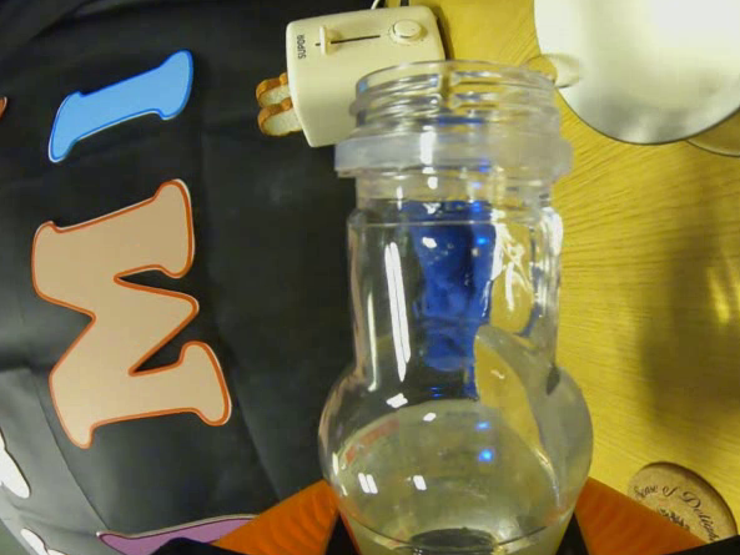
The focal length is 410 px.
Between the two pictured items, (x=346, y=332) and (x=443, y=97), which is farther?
(x=346, y=332)

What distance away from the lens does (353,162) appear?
76mm

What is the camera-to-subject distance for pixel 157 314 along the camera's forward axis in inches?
18.43

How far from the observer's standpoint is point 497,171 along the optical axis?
0.07m

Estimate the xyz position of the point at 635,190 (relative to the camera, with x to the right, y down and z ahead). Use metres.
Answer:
(0.127, -0.052, 0.160)

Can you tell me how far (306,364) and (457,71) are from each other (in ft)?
1.52

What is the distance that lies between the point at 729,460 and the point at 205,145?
0.65 m

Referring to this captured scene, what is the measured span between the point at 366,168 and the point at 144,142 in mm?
596

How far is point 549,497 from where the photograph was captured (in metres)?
0.07

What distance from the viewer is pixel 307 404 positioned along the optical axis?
0.48m

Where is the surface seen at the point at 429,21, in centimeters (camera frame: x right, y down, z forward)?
(3.9, -28.2, 31.0)

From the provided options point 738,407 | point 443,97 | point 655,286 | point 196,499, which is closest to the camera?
point 443,97

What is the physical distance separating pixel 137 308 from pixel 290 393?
241 millimetres

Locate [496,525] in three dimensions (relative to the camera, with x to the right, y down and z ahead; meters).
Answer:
(0.025, 0.062, 0.069)

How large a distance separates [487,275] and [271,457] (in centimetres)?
49.9

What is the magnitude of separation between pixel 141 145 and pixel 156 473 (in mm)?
526

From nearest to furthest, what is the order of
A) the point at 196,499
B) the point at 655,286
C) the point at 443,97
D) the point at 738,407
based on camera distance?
the point at 443,97
the point at 738,407
the point at 655,286
the point at 196,499

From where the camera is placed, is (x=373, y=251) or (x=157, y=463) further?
(x=157, y=463)

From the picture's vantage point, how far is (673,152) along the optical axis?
0.420 feet

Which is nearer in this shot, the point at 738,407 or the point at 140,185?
the point at 738,407

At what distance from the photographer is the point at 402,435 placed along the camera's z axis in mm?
76

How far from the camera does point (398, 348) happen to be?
0.256ft

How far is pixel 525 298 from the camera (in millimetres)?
73
